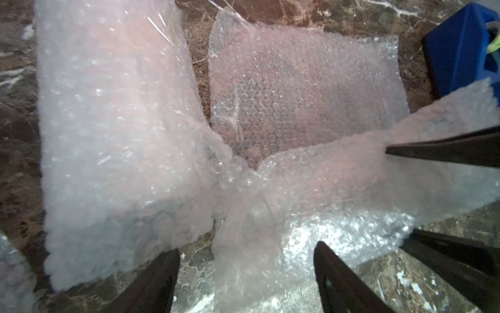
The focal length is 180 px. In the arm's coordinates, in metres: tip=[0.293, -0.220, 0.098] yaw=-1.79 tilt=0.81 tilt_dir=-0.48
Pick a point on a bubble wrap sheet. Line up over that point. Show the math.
Bubble wrap sheet: pixel (129, 139)
Going straight down, the gripper lands at: (224, 233)
Offset right in the image: about -0.064 m
Offset up in the image: about 0.052 m
Image right, in the arm's axes = (cos(yaw), sin(yaw)) = (cos(-1.79), sin(-1.79)) = (-0.217, -0.976)
Image up, in the arm's axes = (-sin(yaw), cos(yaw)) = (0.976, -0.217)
Move = offset right * image right + offset up * image up = -0.064 * (-0.217, -0.976) + 0.052 * (0.976, -0.217) = (0.065, 0.051) m
Target = tip + move = (0.293, -0.220) + (0.065, 0.051) = (0.358, -0.169) m
Length of the move = sqrt(0.065^2 + 0.051^2) = 0.083 m
Lined up already (within 0.02 m)? 0.083 >= 0.02, so no
